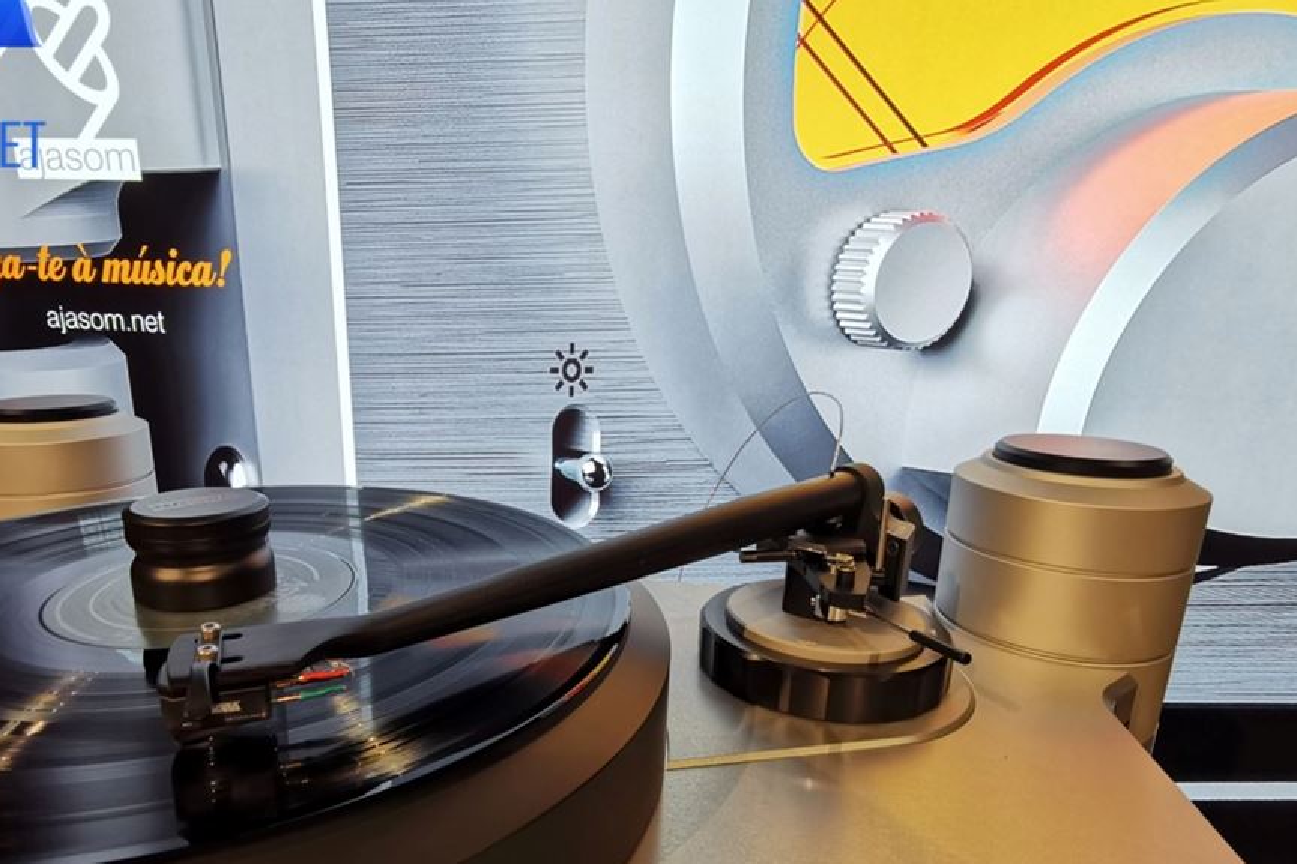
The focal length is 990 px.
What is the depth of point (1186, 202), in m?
0.482
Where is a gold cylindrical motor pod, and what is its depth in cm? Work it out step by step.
Pixel: (1075, 559)
Endpoints: (964, 465), (1174, 640)
Span in the image = √((1174 - 964)² + (640 - 465)²) = 273 px
Physical span ≈ 9.8 cm
Distance from the camera = focal length × physical span / span in the image = 990 × 9.8 / 273 = 35.5 cm
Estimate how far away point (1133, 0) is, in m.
0.489
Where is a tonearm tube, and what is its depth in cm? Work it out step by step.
Pixel: (782, 529)
Endpoints: (163, 684), (916, 516)
Span in the image = √((916 - 163)² + (684 - 516)²) = 772 px
Physical span ≈ 22.8 cm
Distance from the camera = focal length × physical span / span in the image = 990 × 22.8 / 772 = 29.2 cm
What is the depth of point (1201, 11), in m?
0.487
